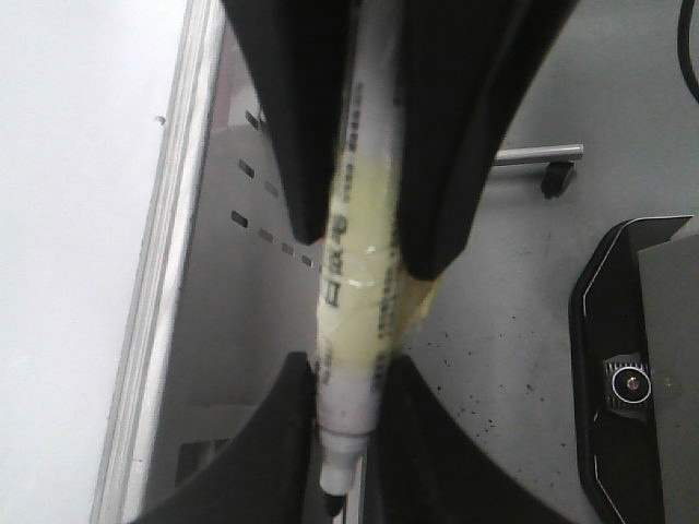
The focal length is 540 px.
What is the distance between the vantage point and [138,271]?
235mm

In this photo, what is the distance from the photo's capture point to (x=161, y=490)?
24.1 cm

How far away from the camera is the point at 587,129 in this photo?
1078 mm

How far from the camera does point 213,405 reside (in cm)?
34.2

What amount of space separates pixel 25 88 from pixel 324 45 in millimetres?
200

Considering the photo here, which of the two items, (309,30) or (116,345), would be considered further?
(116,345)

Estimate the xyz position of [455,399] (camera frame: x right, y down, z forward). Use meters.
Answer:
(0.197, 0.296, 1.009)

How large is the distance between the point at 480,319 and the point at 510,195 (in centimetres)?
25.7

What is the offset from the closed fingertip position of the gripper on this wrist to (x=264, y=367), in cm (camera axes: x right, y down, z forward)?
(-6.5, 6.4, 29.6)

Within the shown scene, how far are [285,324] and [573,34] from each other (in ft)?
3.311

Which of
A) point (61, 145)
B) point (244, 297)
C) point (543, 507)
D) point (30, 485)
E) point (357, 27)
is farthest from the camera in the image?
point (244, 297)

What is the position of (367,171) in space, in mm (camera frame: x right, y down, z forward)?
(3, -12, 94)

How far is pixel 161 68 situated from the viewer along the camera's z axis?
259mm

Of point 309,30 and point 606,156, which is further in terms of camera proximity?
point 606,156

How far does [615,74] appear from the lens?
1.092 metres

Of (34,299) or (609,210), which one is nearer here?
(34,299)

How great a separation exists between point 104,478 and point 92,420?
0.023 meters

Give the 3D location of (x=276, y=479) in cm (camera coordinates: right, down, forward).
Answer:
(-0.9, 3.0, 6.8)

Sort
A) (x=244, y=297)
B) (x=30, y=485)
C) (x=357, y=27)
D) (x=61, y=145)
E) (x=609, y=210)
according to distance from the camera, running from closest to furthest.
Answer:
(x=357, y=27) → (x=30, y=485) → (x=61, y=145) → (x=244, y=297) → (x=609, y=210)

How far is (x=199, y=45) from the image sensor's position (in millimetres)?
268

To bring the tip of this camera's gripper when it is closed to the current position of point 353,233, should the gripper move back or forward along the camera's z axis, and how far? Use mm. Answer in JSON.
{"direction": "back", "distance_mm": 19}

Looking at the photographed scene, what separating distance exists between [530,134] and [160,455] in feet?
3.412

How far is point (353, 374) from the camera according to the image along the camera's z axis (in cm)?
10.5

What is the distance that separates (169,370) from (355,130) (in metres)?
0.175

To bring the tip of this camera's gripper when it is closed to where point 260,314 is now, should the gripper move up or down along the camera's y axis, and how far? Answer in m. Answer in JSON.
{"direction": "down", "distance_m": 0.024}

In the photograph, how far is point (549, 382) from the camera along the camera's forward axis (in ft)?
3.167

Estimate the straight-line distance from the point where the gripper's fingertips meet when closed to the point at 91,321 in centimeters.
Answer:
15.1
